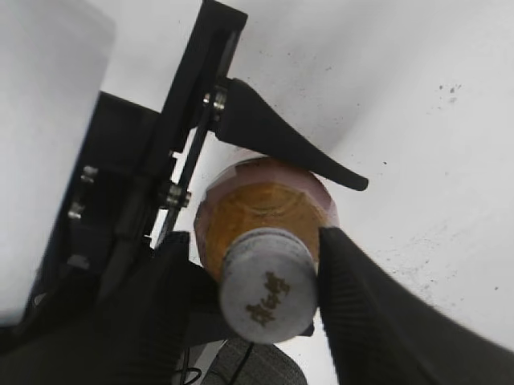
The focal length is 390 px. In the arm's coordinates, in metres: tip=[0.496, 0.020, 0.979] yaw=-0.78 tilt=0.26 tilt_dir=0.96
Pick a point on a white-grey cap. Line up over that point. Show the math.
White-grey cap: pixel (267, 293)
Where the gripper would land: (255, 260)
Gap right in the image ≈ 0.004 m
Gap up in the image ≈ -0.005 m
Image right, in the arm's axes = (cos(yaw), sin(yaw)) = (cos(-0.78), sin(-0.78)) = (0.711, -0.703)
Image up, in the arm's axes = (-sin(yaw), cos(yaw)) = (0.703, 0.711)
Move = gap right × image right + gap up × image up = 0.004 × (0.711, -0.703) + (-0.005) × (0.703, 0.711) = (-0.001, -0.006) m
Goal = tip + move = (0.496, 0.020) + (-0.001, -0.006) = (0.495, 0.014) m
Distance to move = √((-0.001)² + (-0.006)²) = 0.006 m
Already lined up (within 0.02 m)? 0.006 < 0.02, so yes
